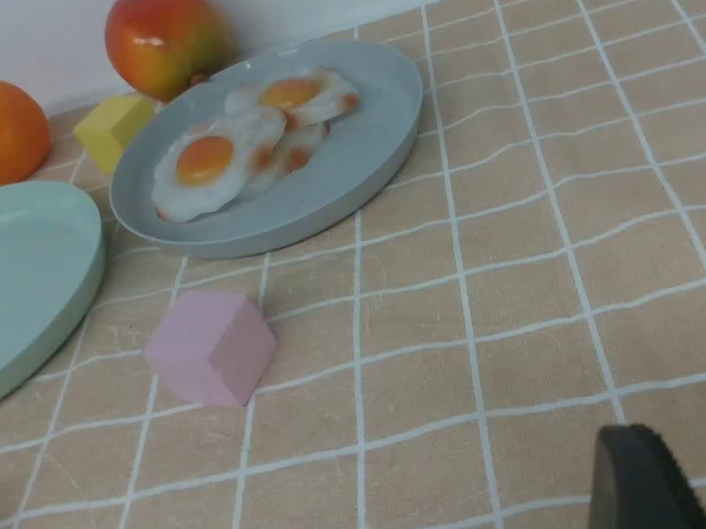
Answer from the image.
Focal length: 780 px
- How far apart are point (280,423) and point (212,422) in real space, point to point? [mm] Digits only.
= 32
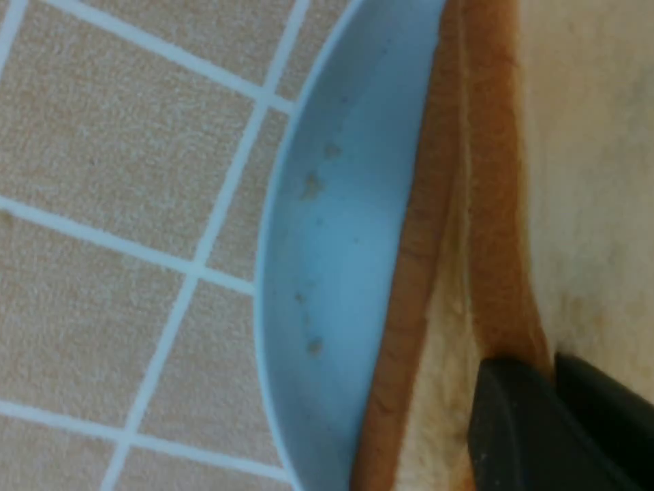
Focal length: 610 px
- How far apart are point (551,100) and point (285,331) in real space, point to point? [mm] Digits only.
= 70
